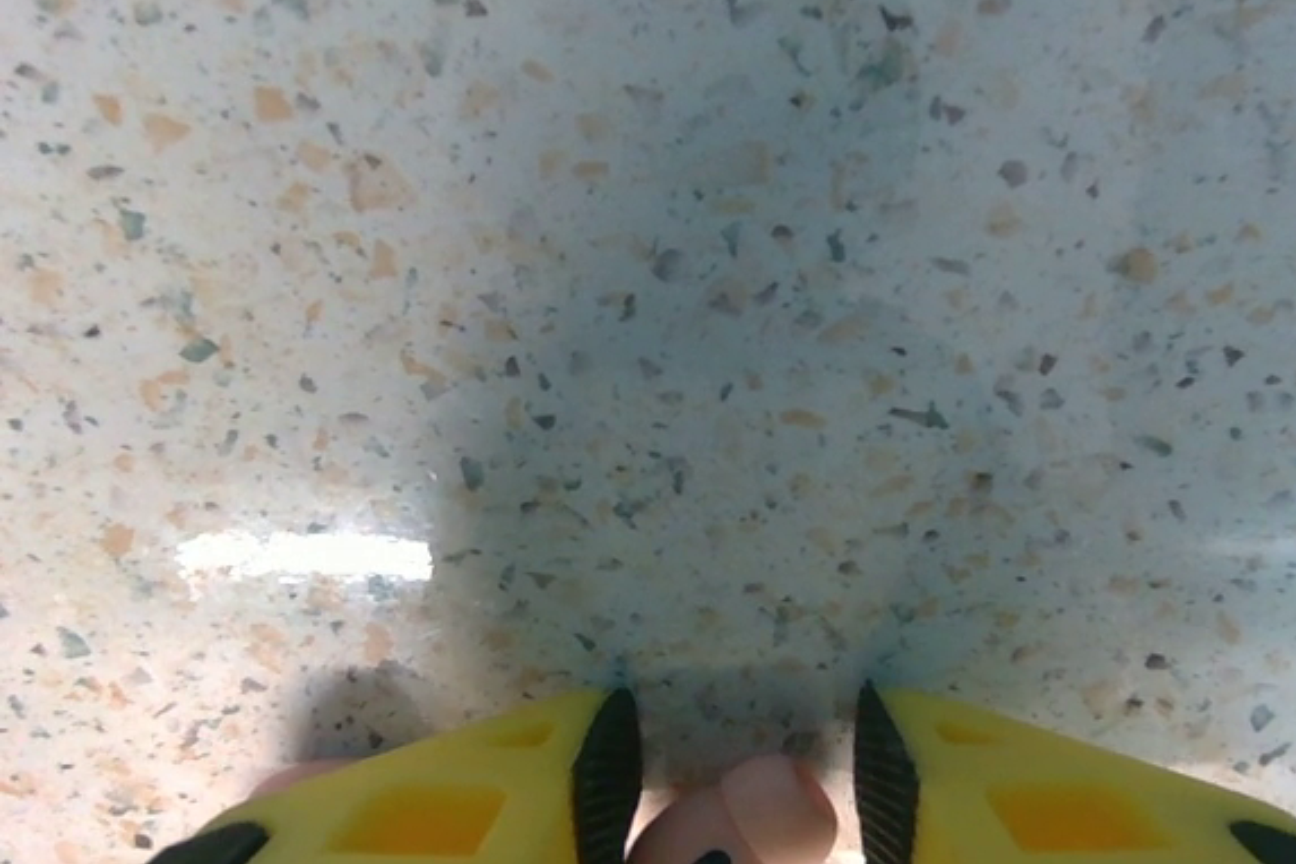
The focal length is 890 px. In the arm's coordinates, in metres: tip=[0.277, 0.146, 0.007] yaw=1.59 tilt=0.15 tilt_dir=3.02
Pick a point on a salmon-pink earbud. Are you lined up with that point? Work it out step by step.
Salmon-pink earbud: pixel (706, 862)
Where the gripper would land: (740, 731)
Offset right in the image ≈ -0.003 m
Offset up in the image ≈ -0.006 m
Image right, in the arm's axes = (cos(yaw), sin(yaw)) = (cos(1.59), sin(1.59)) = (-0.019, 1.000)
Image up, in the arm's axes = (-sin(yaw), cos(yaw)) = (-1.000, -0.019)
Move = offset right × image right + offset up × image up = -0.003 × (-0.019, 1.000) + (-0.006) × (-1.000, -0.019) = (0.006, -0.003) m
Target = tip + move = (0.277, 0.146) + (0.006, -0.003) = (0.283, 0.143) m
Distance to move = √(0.006² + (-0.003)²) = 0.007 m
Lined up (within 0.02 m)? 0.007 < 0.02, so yes
